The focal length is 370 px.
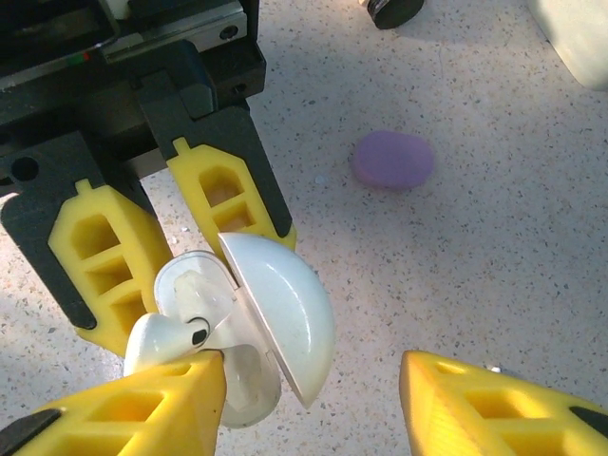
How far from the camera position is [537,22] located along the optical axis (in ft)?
1.078

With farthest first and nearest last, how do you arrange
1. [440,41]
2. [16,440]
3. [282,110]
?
[440,41] > [282,110] > [16,440]

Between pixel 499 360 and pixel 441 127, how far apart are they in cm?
19.3

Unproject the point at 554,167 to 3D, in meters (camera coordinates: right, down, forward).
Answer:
(0.212, -0.055, 0.314)

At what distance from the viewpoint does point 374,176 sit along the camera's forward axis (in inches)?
10.84

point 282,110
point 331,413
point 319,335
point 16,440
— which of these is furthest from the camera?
point 282,110

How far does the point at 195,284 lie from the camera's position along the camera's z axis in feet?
0.311

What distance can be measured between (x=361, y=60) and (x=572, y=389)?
1.035 ft

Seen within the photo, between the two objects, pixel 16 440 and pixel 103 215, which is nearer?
pixel 16 440

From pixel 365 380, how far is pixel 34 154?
0.256 m

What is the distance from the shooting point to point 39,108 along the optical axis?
0.084 metres

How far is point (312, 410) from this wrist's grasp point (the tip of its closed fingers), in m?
0.203

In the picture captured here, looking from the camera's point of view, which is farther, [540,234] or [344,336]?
[540,234]

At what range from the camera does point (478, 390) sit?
7.0 cm

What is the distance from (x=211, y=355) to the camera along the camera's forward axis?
3.39 inches

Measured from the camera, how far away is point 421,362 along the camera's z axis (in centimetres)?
8.0

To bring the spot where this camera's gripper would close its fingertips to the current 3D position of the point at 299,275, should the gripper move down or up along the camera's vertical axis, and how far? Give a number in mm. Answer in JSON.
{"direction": "up", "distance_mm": 24}

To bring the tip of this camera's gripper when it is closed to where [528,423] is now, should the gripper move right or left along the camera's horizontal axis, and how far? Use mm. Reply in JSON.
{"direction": "right", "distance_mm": 34}

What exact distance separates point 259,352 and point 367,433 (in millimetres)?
222

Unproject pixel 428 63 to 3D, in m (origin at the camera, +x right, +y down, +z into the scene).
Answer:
(0.105, -0.143, 0.313)

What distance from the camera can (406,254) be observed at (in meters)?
0.292

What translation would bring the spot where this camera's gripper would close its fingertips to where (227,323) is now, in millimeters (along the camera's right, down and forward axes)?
(-21, -11, 1)

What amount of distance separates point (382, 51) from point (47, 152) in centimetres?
28.9

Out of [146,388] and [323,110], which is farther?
[323,110]

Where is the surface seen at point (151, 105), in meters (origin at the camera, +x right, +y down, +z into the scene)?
(-0.038, -0.031, 0.091)

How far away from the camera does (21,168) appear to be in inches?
3.41
